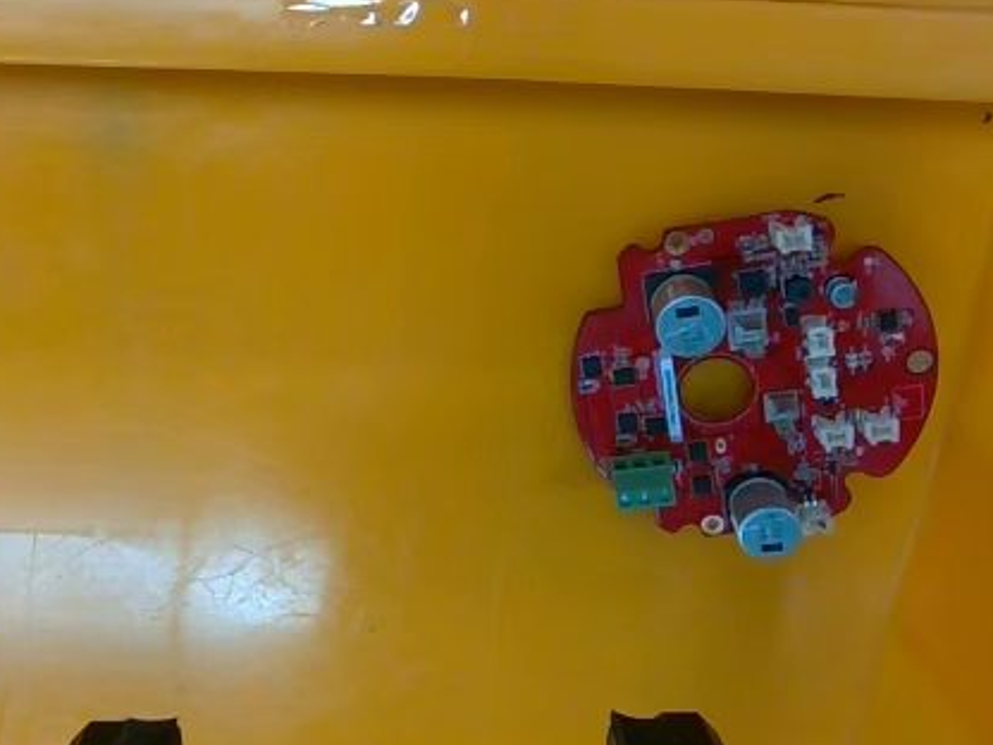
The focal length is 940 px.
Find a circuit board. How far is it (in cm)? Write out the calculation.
Pixel: (831, 371)
Endpoints: (665, 529), (832, 234)
Span in pixels = √((832 − 665)² + (529 − 234)²) = 339 px
Physical span ≈ 9.2 cm
Distance = focal length × physical span / span in pixels = 940 × 9.2 / 339 = 25.5 cm
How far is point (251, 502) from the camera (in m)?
0.264
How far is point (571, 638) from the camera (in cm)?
28.3
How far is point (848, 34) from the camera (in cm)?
15.7
